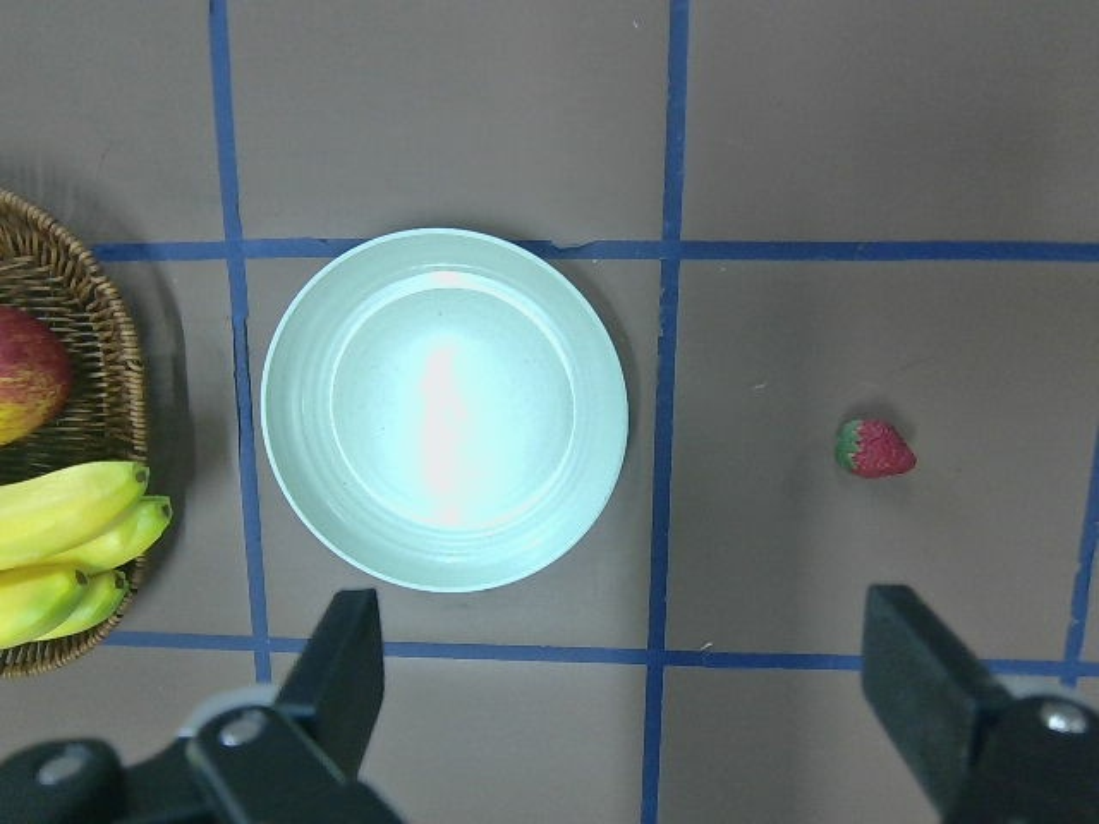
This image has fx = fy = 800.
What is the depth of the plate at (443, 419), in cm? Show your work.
Actual size: about 19.4 cm
Edges: (261, 410), (625, 410)
Size in the image = 625 - 261 = 364 px
Depth = focal length * actual size / size in the image = 800 * 19.4 / 364 = 42.6 cm
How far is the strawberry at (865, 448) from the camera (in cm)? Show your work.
Actual size: about 3.5 cm
Edges: (837, 448), (909, 448)
Size in the image = 909 - 837 = 72 px
Depth = focal length * actual size / size in the image = 800 * 3.5 / 72 = 38.9 cm
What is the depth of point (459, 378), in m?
0.438
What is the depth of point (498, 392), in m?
0.439
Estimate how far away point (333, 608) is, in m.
0.135
